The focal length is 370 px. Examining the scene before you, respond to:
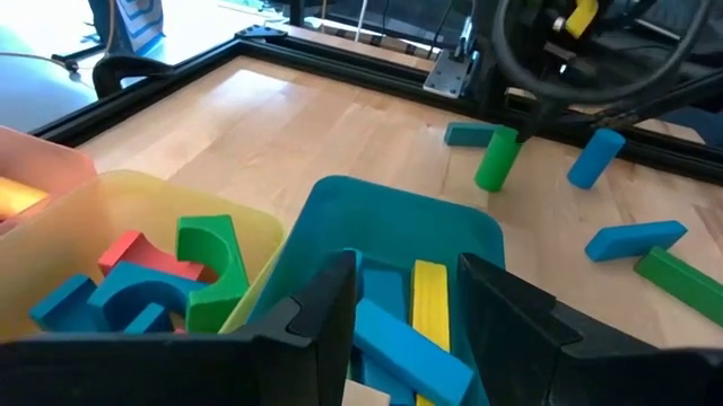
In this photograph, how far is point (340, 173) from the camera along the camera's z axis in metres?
0.367

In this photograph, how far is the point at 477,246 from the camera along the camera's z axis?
25.2cm

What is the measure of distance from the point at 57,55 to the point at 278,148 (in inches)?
108.14

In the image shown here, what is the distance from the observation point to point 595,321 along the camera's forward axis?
65mm

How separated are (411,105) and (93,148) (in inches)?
14.47

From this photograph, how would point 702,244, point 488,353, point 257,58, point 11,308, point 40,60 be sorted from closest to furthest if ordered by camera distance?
point 488,353
point 11,308
point 702,244
point 257,58
point 40,60

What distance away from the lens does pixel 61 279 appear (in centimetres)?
21.1

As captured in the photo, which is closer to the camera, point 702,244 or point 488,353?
point 488,353

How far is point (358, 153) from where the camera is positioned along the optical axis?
15.64 inches

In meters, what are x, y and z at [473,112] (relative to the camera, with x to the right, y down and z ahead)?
(0.147, -0.128, 0.493)

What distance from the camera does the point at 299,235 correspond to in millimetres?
220

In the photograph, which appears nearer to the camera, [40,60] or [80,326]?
[80,326]

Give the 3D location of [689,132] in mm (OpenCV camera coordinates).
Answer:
(508, -117, 567)

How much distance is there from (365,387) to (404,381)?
2.7 centimetres

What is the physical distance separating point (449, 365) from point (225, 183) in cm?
24.3

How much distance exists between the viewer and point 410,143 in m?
0.428

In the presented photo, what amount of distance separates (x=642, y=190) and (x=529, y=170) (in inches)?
5.48

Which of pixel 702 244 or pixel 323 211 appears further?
pixel 702 244

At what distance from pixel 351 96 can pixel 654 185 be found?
1.289 feet

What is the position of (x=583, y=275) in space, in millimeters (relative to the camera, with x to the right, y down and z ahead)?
(186, 59, 310)

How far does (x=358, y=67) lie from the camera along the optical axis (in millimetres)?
529

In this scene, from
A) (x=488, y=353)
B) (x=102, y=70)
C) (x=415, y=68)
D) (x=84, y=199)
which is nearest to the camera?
(x=488, y=353)

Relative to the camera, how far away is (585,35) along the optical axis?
0.836 ft
